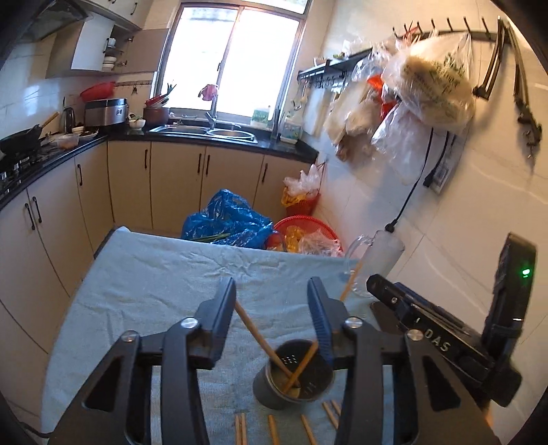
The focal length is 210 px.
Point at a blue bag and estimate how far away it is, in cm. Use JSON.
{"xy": [226, 223], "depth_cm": 80.4}
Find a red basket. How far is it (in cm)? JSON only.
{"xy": [308, 229], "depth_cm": 95.1}
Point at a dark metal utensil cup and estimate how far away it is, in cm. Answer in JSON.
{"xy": [268, 392], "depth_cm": 19.2}
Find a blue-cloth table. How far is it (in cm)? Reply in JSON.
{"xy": [137, 274], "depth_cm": 34.7}
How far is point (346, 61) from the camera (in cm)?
75.0
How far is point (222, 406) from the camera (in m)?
0.204
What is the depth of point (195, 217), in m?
0.729
